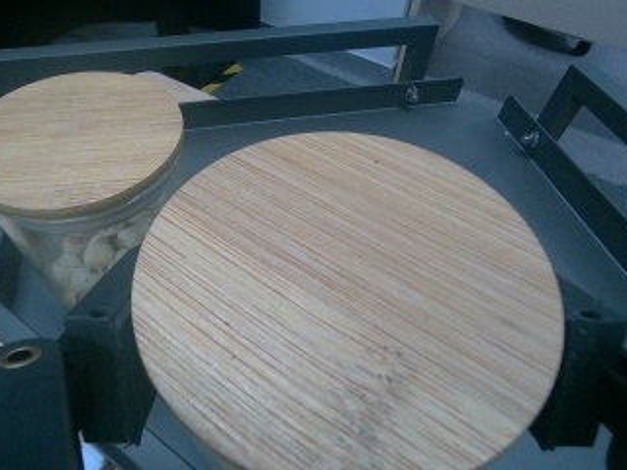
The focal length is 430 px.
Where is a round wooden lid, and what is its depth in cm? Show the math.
Position in the image: (347, 300)
Endpoints: (134, 300), (559, 300)
Span in pixels = 559 - 134 = 425 px
True span ≈ 6.7 cm
Depth = focal length × true span / span in pixels = 430 × 6.7 / 425 = 6.8 cm
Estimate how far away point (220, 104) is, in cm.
26.0
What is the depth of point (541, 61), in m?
1.721
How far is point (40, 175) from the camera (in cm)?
12.0
